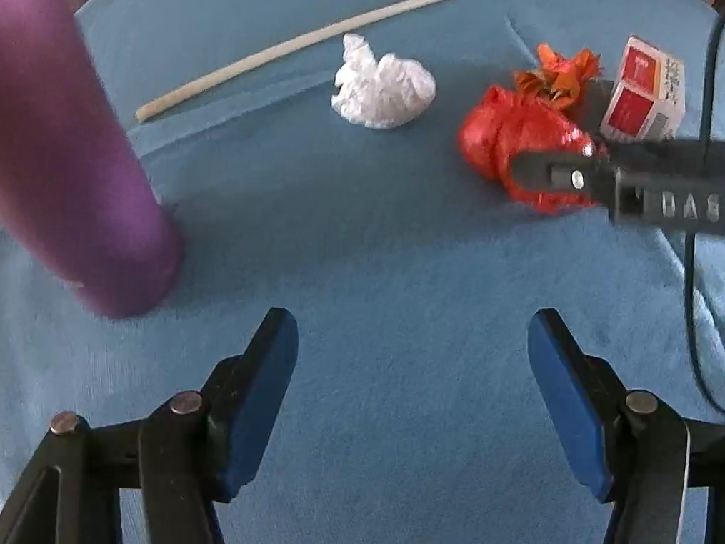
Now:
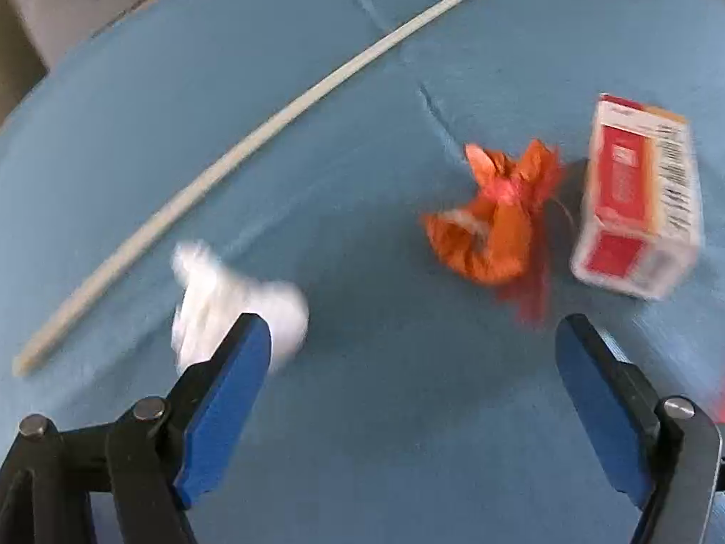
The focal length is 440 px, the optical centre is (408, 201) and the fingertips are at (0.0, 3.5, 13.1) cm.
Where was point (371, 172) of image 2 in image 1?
[470, 48]
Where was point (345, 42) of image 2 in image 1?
out of view
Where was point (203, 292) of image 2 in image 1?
[362, 66]
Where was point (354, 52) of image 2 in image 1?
out of view
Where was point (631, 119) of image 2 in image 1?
[648, 50]
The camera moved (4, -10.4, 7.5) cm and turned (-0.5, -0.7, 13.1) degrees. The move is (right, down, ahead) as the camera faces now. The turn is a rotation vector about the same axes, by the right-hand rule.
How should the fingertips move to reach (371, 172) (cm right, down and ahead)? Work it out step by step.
Same point in image 1: (470, 48)
Lens distortion: too large to triangulate
Estimated depth: about 21.8 cm
Right of the camera = (x - centre x) * depth / focal length = (371 - 408) * 21.8 / 440 = -1.8 cm
Down from the camera = (y - centre y) * depth / focal length = (172 - 201) * 21.8 / 440 = -1.4 cm
Offset = (right, down, depth) - fingertips = (-1.8, -1.4, 21.8) - (0.0, 3.5, 13.1) = (-1.8, -4.9, 8.7) cm
Between the fingers? no
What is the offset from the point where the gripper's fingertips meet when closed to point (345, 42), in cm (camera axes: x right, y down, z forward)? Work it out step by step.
Same point in image 1: out of view, so can't triangulate
Estimated depth: about 28.8 cm
Right of the camera: about -4.4 cm
Down from the camera: about -11.0 cm
Offset = (right, down, depth) - fingertips = (-4.4, -11.0, 28.8) - (0.0, 3.5, 13.1) = (-4.4, -14.5, 15.7) cm
Between the fingers? no
